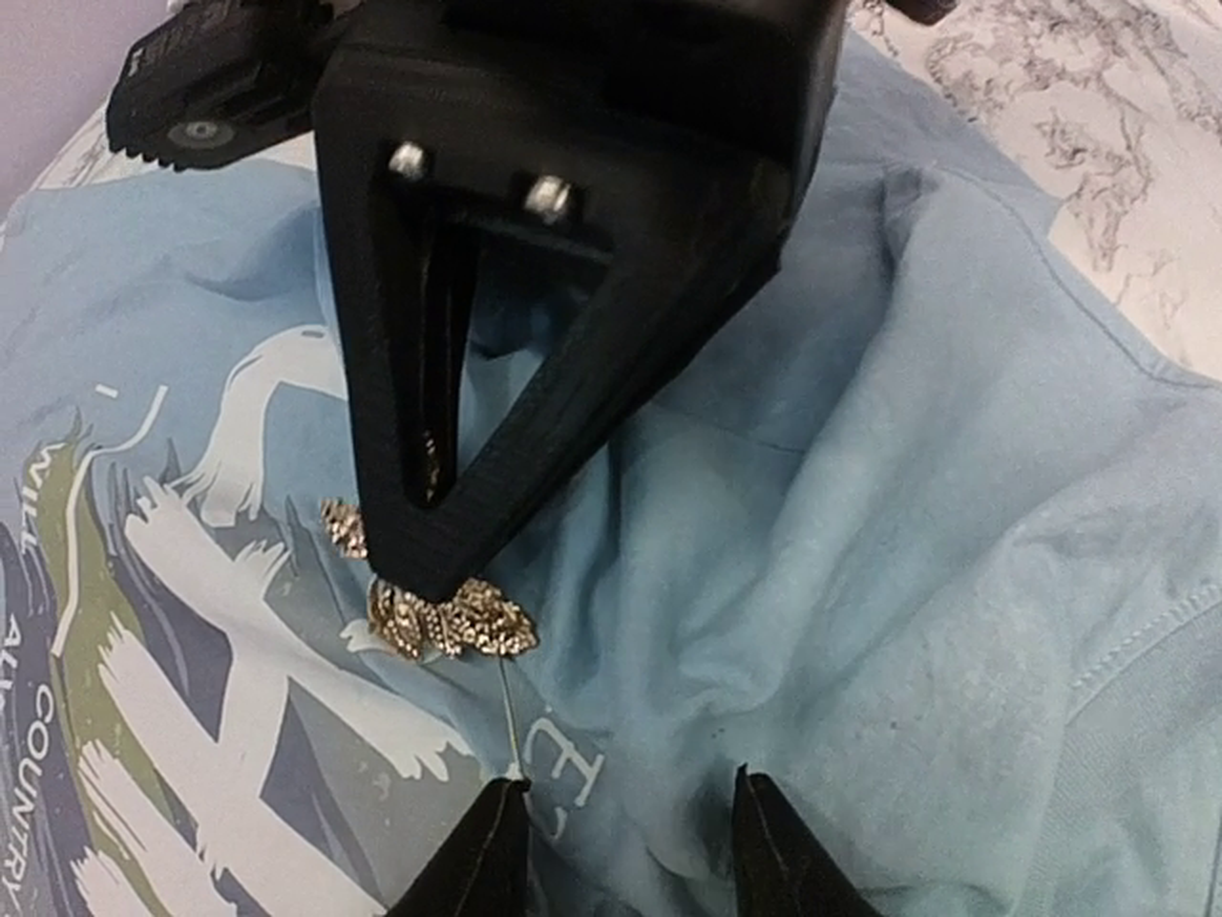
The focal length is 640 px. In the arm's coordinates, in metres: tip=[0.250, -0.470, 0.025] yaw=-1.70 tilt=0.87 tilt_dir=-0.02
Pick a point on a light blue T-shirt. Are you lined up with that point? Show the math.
Light blue T-shirt: at (892, 564)
Spot straight below the gripper: (629, 804)
Offset right in the image ≈ 0.046 m
Offset up in the image ≈ 0.036 m
Image right, in the arm's axes = (cos(yaw), sin(yaw)) = (cos(-1.70), sin(-1.70)) = (-0.129, -0.992)
Image up, in the arm's axes = (-sin(yaw), cos(yaw)) = (0.992, -0.129)
Move = offset right × image right + offset up × image up = 0.046 × (-0.129, -0.992) + 0.036 × (0.992, -0.129) = (0.030, -0.050) m
Target = tip + move = (0.250, -0.470) + (0.030, -0.050) = (0.280, -0.520) m
Length of the move = √(0.030² + (-0.050)²) = 0.058 m
Lined up (within 0.02 m)? 0.058 ≥ 0.02, so no
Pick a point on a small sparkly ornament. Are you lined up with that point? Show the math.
Small sparkly ornament: at (478, 619)
Spot straight below the gripper: (629, 804)
Offset right in the image ≈ -0.026 m
Offset up in the image ≈ 0.032 m
Image right, in the arm's axes = (cos(yaw), sin(yaw)) = (cos(-1.70), sin(-1.70)) = (-0.129, -0.992)
Image up, in the arm's axes = (-sin(yaw), cos(yaw)) = (0.992, -0.129)
Move = offset right × image right + offset up × image up = -0.026 × (-0.129, -0.992) + 0.032 × (0.992, -0.129) = (0.035, 0.022) m
Target = tip + move = (0.250, -0.470) + (0.035, 0.022) = (0.285, -0.448) m
Length of the move = √(0.035² + 0.022²) = 0.041 m
Lined up (within 0.02 m)? 0.041 ≥ 0.02, so no
